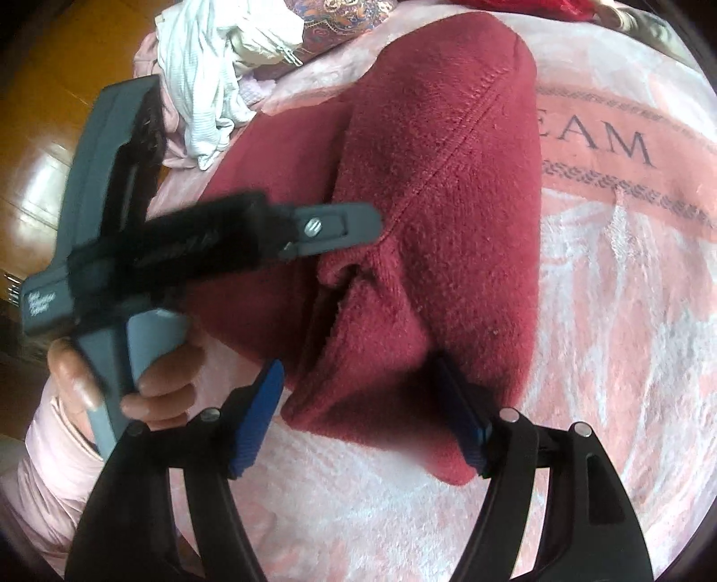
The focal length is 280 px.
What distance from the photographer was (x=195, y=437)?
0.198 ft

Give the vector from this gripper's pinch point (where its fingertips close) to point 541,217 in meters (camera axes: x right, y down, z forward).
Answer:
(0.106, -0.082, 0.004)

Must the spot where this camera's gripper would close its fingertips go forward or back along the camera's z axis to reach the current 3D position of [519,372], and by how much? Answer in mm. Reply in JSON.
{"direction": "back", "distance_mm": 31}

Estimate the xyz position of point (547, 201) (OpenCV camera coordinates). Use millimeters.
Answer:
(115, -57, 133)

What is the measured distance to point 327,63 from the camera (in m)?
0.356

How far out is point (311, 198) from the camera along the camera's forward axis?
19.7 cm

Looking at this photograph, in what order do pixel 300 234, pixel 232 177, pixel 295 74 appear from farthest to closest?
pixel 295 74 → pixel 232 177 → pixel 300 234

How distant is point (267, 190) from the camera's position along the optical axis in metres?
0.231

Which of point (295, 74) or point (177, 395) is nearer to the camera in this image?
point (177, 395)

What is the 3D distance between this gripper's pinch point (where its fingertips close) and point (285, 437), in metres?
0.091

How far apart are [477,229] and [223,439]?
0.386 ft

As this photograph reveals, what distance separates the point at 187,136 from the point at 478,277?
63.3 centimetres

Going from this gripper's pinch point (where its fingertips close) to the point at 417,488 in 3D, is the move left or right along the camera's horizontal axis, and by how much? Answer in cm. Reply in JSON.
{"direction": "right", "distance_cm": 3.0}

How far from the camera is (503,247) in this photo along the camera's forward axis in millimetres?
102

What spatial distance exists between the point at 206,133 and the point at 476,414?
21.17 inches

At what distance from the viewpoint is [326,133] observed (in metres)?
0.220

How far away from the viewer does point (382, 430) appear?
4.37 inches

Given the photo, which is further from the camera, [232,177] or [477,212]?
[232,177]

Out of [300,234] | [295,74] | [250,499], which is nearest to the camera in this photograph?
[300,234]

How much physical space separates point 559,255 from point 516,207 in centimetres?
5.0

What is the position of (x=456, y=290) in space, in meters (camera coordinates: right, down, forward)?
(0.039, -0.002, 0.106)

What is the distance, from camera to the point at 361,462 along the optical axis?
0.140 metres

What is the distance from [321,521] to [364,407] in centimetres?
10.9

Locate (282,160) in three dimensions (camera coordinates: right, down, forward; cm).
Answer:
(-7.5, -13.1, 23.8)

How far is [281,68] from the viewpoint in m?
0.395

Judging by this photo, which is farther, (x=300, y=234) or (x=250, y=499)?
(x=250, y=499)

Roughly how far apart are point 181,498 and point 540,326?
0.395m
